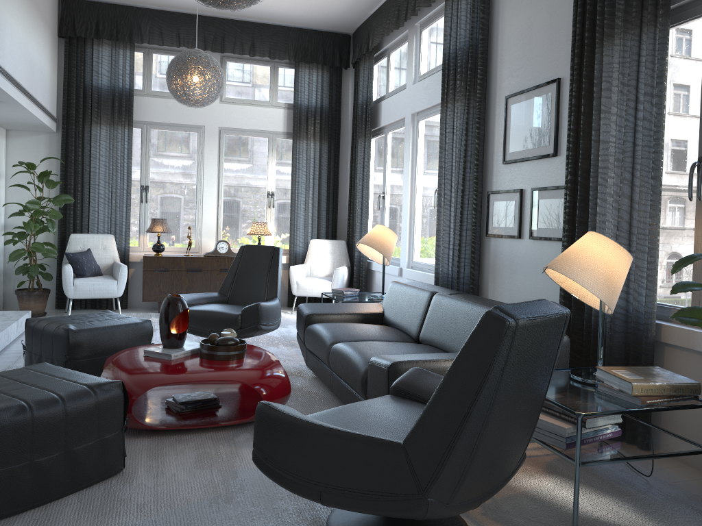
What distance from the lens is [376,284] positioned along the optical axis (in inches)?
260

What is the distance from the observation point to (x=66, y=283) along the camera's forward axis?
5815 mm

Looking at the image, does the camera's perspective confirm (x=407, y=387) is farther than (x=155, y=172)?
No

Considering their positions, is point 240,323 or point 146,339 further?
point 240,323

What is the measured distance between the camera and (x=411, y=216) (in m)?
5.82

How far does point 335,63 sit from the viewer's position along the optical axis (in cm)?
725

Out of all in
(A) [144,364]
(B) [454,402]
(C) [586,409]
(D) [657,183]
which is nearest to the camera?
(B) [454,402]

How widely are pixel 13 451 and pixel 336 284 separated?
4633 mm

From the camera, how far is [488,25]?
4372mm

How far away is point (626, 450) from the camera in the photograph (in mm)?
2181

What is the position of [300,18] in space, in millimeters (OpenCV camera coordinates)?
(-567, -2476, 6836)

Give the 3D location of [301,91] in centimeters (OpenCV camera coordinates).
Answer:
(-58, -173, 715)

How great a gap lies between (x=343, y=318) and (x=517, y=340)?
2.66m

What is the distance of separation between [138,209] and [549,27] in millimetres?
4829

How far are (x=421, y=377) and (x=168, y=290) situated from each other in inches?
181

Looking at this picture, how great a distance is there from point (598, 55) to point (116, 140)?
511 cm

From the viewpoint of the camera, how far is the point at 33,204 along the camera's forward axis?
568cm

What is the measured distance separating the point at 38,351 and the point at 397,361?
7.58 feet

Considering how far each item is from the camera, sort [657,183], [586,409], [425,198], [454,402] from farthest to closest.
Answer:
[425,198] > [657,183] > [586,409] > [454,402]

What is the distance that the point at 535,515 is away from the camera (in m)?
2.17

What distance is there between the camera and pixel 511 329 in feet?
5.10

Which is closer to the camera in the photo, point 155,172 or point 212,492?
point 212,492

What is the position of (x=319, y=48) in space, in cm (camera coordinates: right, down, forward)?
(-38, -224, 716)
